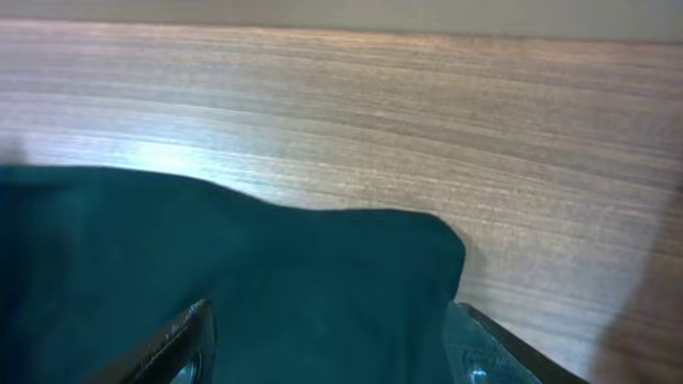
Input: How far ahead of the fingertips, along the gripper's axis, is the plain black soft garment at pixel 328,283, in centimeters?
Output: 14.1 centimeters
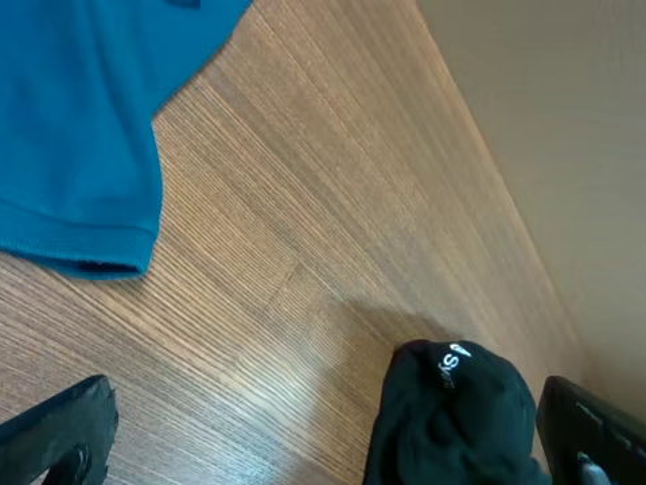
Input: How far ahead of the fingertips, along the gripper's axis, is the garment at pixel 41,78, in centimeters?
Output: 12.4 centimeters
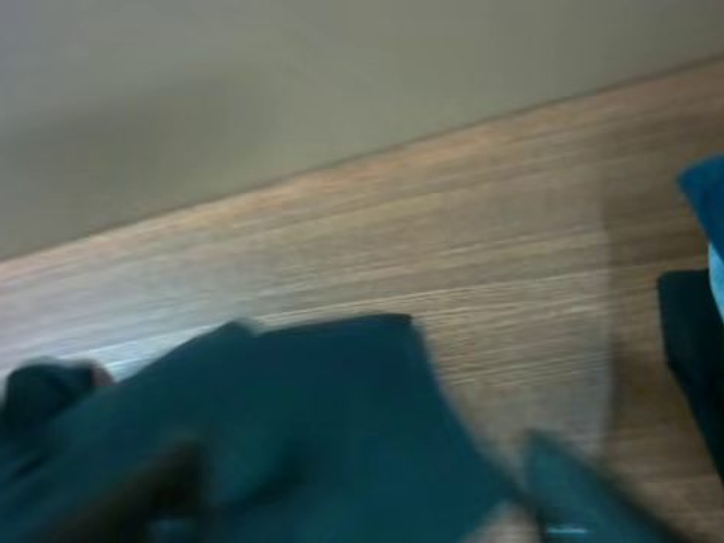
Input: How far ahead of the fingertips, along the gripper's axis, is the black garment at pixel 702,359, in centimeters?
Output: 14.2 centimeters
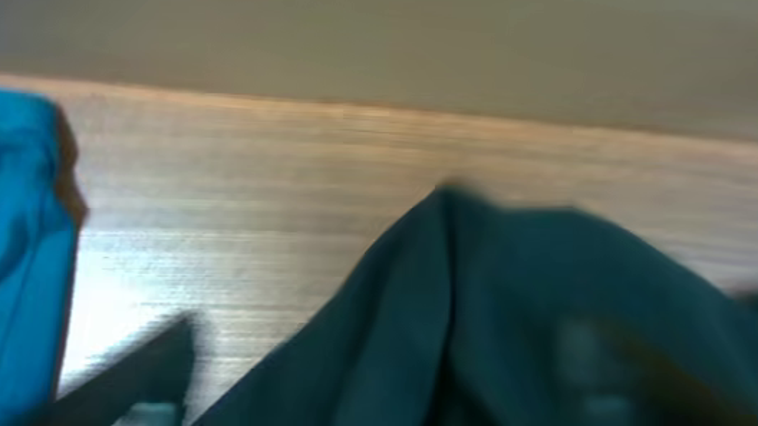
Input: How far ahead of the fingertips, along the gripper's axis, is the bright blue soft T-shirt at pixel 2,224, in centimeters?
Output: 14.6 centimeters
